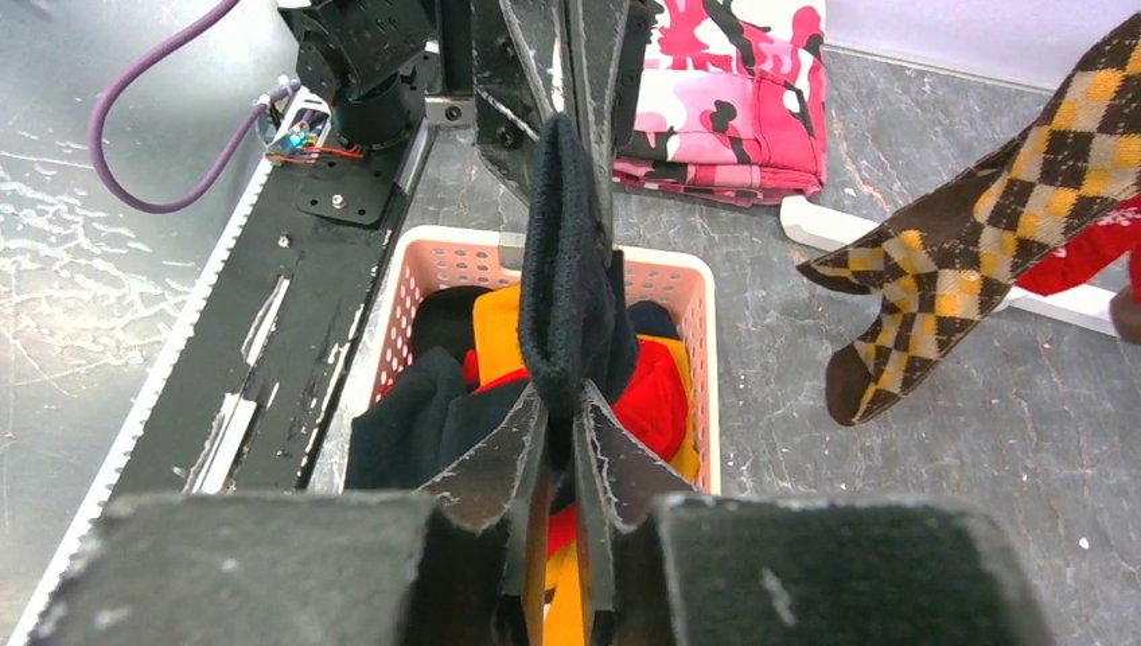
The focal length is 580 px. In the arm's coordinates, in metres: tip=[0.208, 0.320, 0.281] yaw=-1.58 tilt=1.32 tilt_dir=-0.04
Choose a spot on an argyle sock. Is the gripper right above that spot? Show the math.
Argyle sock: pixel (945, 256)
Where the gripper would land: (561, 390)
Gap right in the image: about 0.209 m
Gap up in the image: about 0.112 m
Image right, in the arm's axes = (cos(yaw), sin(yaw)) = (cos(-1.58), sin(-1.58)) = (-0.009, -1.000)
Image up, in the arm's axes = (-sin(yaw), cos(yaw)) = (1.000, -0.009)
Move = gap right * image right + gap up * image up = 0.209 * (-0.009, -1.000) + 0.112 * (1.000, -0.009) = (0.110, -0.210) m
Target = tip + move = (0.208, 0.320) + (0.110, -0.210) = (0.318, 0.110) m
Length of the move = sqrt(0.110^2 + (-0.210)^2) = 0.237 m
Lined up (within 0.02 m)? 0.237 >= 0.02, so no
